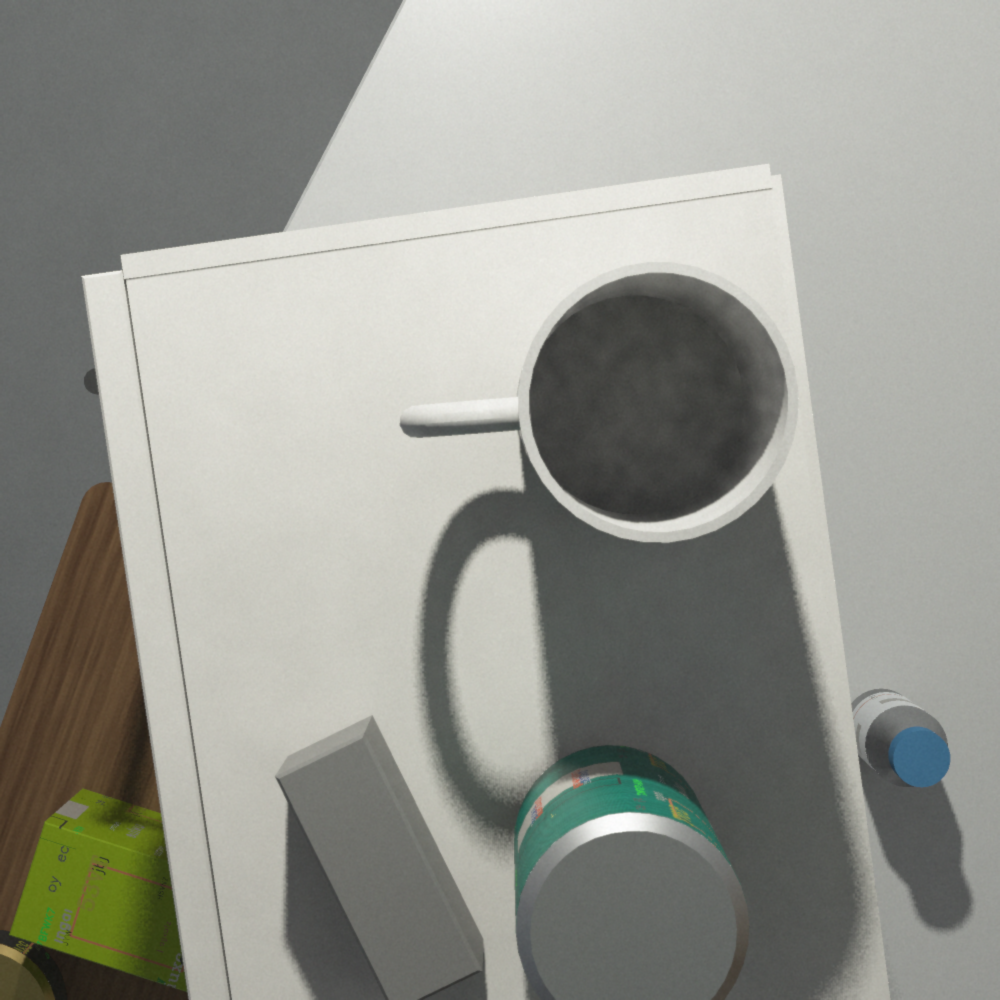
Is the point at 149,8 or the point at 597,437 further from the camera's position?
the point at 149,8

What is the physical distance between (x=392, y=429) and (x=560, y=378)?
0.060 m

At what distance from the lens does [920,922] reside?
1.128 m

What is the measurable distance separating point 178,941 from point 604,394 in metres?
0.511

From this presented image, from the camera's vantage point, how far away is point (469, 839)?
2.181 feet

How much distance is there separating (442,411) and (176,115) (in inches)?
48.26

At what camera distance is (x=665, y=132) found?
1110mm

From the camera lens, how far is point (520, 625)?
0.662 metres

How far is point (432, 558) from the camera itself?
2.167ft

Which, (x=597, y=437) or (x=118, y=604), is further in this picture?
(x=118, y=604)

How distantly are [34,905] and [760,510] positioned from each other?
21.54 inches

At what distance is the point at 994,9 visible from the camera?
110.6 cm

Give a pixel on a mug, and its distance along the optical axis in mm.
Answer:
(646, 403), 654 mm

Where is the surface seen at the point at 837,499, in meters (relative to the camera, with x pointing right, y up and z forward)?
(0.195, 0.000, 1.118)

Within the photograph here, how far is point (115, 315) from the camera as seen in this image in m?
0.657

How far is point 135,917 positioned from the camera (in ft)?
3.392

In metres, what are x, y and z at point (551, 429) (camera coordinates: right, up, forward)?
(0.017, 0.024, 0.655)

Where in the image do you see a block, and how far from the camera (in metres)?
(382,863), 0.625 metres

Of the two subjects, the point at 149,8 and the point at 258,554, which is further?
the point at 149,8
